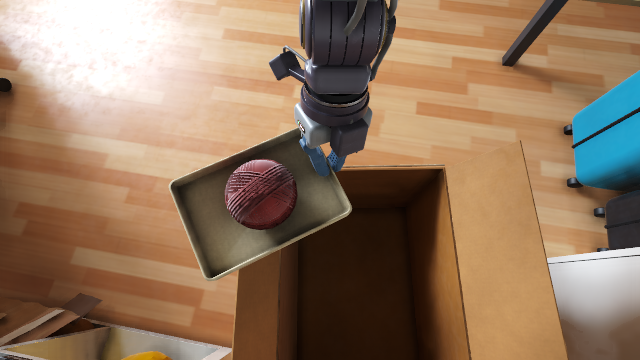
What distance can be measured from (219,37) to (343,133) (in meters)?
1.248

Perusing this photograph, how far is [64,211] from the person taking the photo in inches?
44.08

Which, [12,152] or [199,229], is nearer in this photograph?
[199,229]

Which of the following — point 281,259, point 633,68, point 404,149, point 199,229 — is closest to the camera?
point 199,229

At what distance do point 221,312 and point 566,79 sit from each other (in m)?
1.503

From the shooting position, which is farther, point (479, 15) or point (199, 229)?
point (479, 15)

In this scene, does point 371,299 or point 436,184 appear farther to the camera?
point 371,299

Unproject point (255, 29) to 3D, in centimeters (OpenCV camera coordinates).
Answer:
(-27.0, -63.0, 134.3)

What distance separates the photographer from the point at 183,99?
4.091 feet

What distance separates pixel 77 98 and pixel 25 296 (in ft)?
2.402

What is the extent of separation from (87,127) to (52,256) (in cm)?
47.9

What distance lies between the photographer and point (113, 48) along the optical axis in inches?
52.43

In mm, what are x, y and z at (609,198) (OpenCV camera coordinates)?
(977, 62, 1083)

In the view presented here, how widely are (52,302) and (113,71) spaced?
0.873m

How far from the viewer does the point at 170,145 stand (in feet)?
3.895

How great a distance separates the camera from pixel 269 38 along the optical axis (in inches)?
52.22

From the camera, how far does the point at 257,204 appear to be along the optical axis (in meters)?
0.336

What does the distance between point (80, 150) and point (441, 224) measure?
1271 millimetres

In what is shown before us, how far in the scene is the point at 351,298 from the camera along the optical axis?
3.284 ft

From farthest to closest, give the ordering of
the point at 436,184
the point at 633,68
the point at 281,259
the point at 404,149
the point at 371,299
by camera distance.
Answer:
the point at 633,68 > the point at 404,149 > the point at 371,299 > the point at 436,184 > the point at 281,259

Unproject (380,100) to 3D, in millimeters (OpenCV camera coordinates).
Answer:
(231, -303, 1222)

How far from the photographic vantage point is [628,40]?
1.276 metres

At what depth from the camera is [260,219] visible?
34.7 cm
